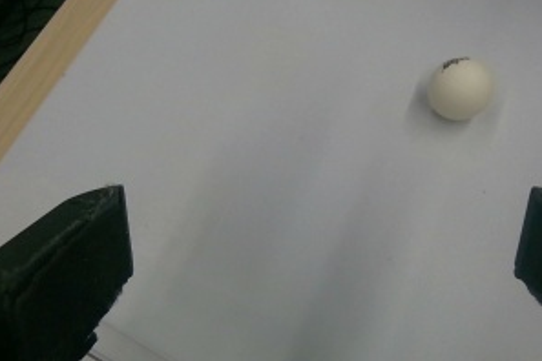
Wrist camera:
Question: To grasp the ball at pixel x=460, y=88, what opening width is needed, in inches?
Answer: roughly 1.4 in

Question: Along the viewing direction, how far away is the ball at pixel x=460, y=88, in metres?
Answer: 0.241 m from the camera.

